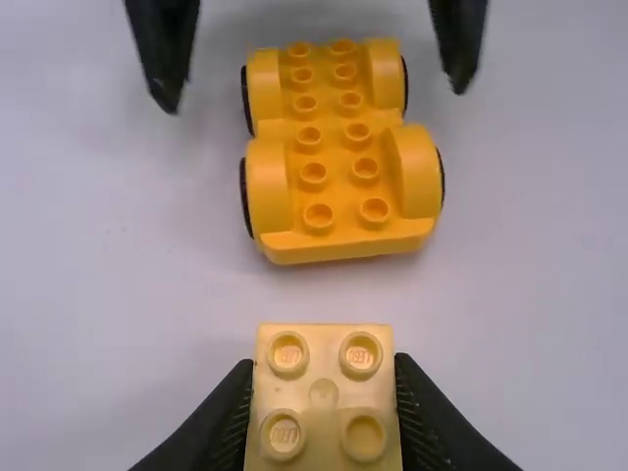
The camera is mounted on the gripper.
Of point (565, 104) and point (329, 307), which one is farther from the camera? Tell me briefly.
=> Point (565, 104) is deeper.
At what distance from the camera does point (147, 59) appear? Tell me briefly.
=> Somewhere near 4.6 in.
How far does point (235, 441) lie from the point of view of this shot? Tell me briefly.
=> The camera is 2.8 in from point (235, 441).
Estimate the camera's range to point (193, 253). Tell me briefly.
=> Roughly 5.1 in.
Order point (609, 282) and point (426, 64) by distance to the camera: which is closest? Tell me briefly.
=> Point (609, 282) is nearer.
